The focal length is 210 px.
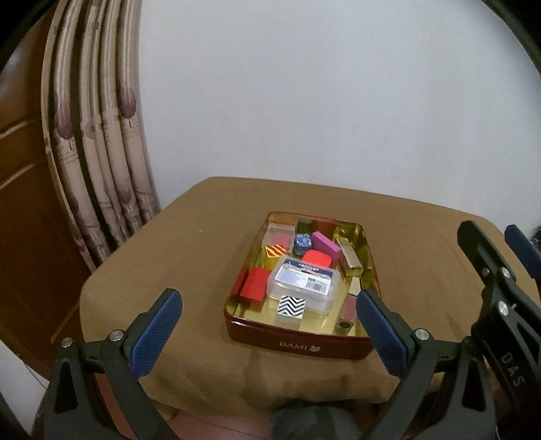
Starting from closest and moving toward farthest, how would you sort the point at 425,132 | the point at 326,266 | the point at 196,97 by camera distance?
the point at 326,266
the point at 425,132
the point at 196,97

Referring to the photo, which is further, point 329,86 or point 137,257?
point 329,86

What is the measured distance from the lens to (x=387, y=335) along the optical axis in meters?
0.070

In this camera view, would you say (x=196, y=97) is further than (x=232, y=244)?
Yes

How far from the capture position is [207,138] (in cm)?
65.9

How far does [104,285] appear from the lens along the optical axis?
27.0 centimetres

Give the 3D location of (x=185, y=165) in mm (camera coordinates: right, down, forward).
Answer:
(-328, -252, 734)

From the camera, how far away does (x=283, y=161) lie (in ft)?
2.164

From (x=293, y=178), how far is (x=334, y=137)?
0.631ft

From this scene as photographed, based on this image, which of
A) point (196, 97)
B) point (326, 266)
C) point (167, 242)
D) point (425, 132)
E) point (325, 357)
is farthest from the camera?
point (196, 97)

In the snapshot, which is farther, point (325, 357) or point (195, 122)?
point (195, 122)

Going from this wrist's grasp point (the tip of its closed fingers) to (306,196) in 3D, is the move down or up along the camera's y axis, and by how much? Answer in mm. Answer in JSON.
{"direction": "up", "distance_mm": 131}

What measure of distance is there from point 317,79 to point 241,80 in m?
0.233

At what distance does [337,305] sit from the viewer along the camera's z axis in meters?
0.270

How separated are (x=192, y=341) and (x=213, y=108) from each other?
66.6 cm

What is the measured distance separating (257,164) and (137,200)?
533 mm

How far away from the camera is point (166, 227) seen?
16.74 inches

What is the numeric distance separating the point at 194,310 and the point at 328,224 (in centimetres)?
26.7

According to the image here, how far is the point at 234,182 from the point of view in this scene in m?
0.664

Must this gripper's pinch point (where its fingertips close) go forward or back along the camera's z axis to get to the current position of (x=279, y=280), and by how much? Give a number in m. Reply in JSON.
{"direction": "forward", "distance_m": 0.125}

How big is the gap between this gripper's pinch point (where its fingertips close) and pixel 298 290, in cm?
12.4

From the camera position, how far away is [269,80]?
0.515 meters

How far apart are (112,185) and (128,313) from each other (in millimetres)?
618

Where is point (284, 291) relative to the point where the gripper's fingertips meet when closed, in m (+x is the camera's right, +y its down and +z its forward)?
(0.018, 0.040, 0.121)

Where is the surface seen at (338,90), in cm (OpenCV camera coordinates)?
(20.1, -41.0, 49.3)

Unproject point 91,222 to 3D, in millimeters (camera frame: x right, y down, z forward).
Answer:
(-626, -27, 535)

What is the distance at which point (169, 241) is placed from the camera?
1.257ft
